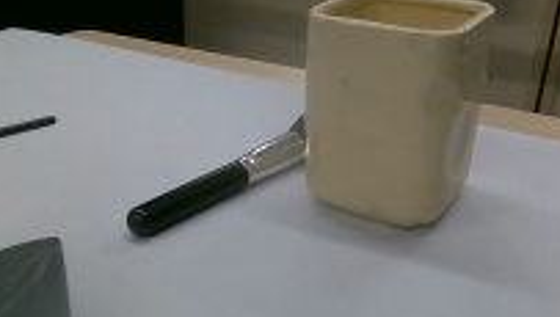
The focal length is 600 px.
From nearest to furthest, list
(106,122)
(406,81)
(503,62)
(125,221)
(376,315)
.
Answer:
(376,315) → (406,81) → (125,221) → (106,122) → (503,62)

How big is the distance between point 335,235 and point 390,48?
0.103m

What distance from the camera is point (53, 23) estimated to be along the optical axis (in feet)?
3.978

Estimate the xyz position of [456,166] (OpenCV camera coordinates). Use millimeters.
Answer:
(97, 5, 328)

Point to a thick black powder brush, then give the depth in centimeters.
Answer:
(216, 183), 34.9 centimeters

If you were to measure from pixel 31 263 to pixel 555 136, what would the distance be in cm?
48.2

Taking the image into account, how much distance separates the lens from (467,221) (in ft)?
1.095

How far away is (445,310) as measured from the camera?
266mm

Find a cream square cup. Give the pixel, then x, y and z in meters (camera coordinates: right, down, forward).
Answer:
(395, 108), at (0.056, -0.024, 0.293)

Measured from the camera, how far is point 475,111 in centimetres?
32.9

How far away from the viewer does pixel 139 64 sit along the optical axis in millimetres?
591

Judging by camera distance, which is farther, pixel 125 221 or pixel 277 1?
pixel 277 1

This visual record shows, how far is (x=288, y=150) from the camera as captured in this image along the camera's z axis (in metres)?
0.386

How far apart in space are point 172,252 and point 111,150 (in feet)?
0.450

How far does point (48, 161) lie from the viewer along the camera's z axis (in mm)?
405

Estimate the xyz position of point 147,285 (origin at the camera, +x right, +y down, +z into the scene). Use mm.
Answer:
(-63, 61, 285)

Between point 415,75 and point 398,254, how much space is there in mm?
91

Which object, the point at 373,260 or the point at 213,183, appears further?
the point at 213,183

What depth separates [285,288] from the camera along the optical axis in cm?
28.1
